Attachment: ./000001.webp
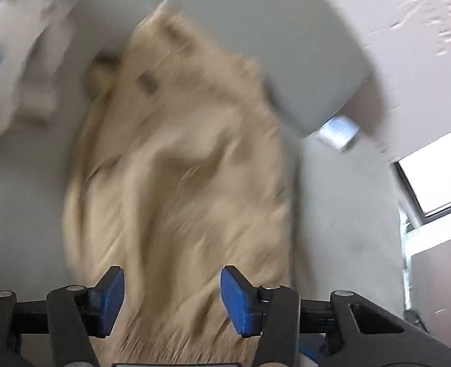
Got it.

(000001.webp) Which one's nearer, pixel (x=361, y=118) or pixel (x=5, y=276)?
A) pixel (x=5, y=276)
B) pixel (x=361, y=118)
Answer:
A
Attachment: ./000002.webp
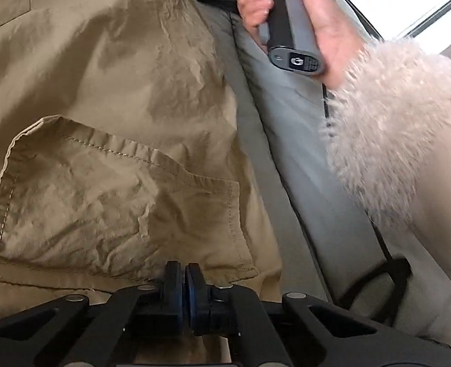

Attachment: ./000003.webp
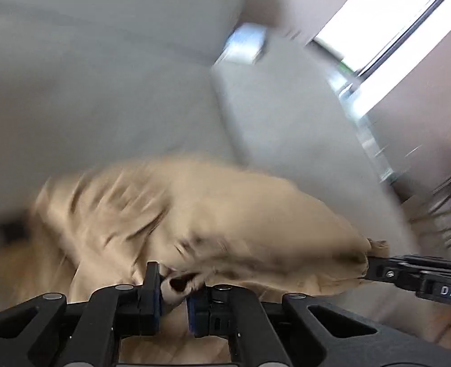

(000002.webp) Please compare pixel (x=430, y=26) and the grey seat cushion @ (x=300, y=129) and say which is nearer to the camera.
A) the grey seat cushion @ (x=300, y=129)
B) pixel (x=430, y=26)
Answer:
A
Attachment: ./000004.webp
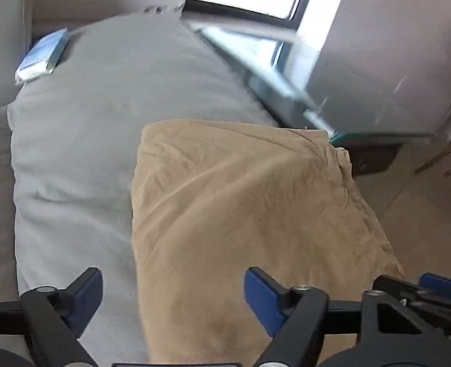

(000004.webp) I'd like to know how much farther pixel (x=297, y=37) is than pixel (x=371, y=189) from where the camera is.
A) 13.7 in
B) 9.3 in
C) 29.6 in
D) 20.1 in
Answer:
B
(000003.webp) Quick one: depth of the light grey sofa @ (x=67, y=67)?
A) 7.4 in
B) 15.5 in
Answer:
B
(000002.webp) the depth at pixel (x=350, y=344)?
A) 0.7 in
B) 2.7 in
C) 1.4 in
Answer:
B
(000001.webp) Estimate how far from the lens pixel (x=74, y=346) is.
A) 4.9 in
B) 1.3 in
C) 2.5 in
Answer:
C
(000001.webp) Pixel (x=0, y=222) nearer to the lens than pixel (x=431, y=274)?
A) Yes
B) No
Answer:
A
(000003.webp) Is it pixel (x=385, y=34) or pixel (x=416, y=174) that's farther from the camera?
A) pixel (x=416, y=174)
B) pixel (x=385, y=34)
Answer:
A
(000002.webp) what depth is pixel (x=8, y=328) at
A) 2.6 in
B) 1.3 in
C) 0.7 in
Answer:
A
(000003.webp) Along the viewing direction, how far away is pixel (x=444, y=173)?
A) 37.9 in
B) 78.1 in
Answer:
B
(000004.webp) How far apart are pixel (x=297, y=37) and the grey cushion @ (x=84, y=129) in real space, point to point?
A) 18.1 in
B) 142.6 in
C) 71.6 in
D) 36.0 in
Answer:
D
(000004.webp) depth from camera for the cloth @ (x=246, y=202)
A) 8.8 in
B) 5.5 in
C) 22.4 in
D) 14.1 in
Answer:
A
